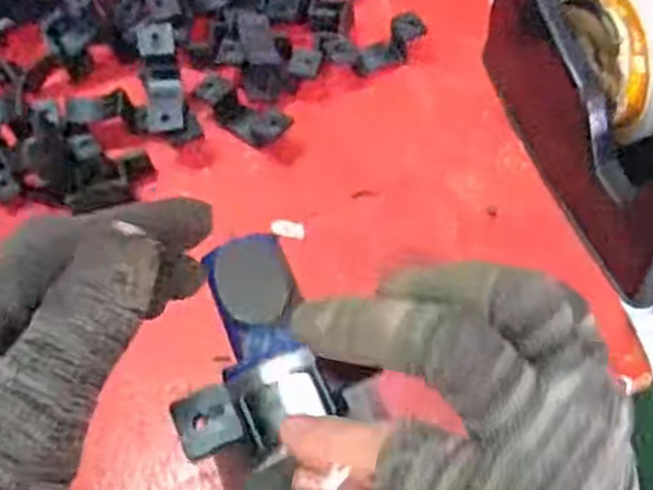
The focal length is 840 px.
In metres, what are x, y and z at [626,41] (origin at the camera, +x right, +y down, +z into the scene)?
(0.147, -0.099, 0.398)

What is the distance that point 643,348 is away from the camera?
41.9 centimetres

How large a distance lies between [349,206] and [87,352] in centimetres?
28.2

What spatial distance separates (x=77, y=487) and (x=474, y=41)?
1.161ft

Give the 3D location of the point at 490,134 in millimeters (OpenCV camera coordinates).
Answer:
(101, -67, 506)

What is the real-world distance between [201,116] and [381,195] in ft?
0.39

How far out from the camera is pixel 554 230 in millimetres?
465

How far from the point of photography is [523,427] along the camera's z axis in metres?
0.22

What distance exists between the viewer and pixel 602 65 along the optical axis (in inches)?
16.48

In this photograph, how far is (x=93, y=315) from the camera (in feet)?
0.77

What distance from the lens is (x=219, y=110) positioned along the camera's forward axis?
52.9 cm

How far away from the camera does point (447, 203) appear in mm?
485

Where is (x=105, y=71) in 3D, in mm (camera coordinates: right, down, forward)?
(-137, -109, 570)

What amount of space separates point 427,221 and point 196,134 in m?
0.15

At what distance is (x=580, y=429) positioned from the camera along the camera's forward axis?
0.22 meters

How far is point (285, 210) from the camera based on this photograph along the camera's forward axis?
0.50 metres
